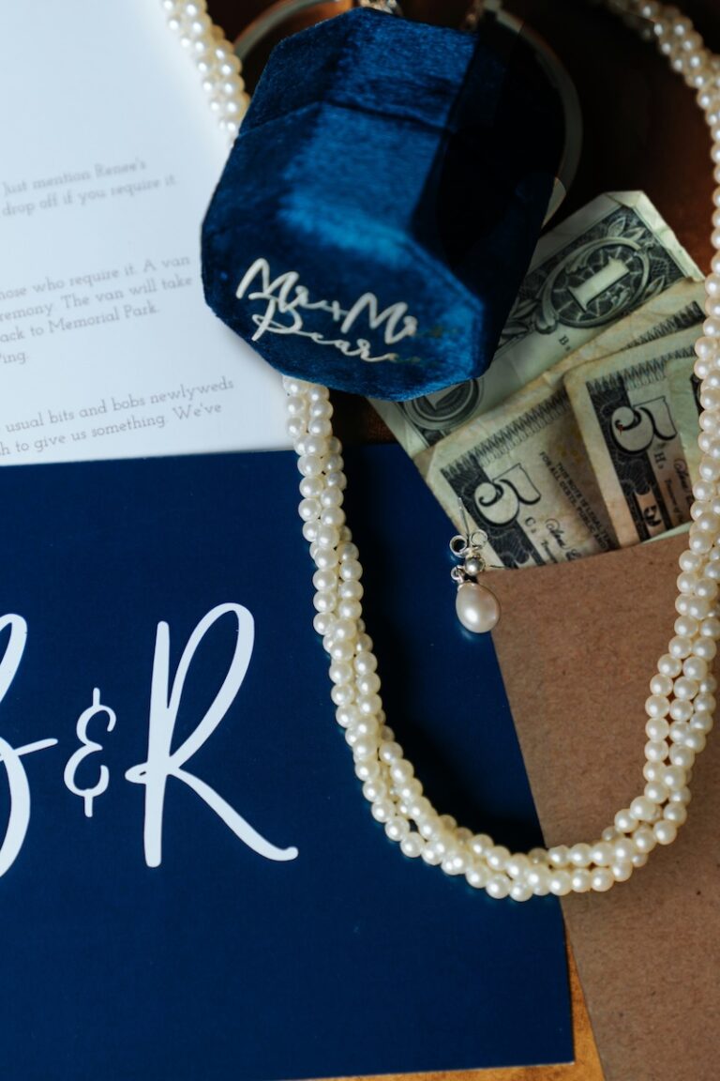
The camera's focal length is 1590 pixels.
How far off is the blue velvet ring box from whoever took this picture? Don't use digits. -> Twenty-six centimetres
How wide is the blue velvet ring box, so I know how far to open the claw? Don't use digits. -> Five centimetres
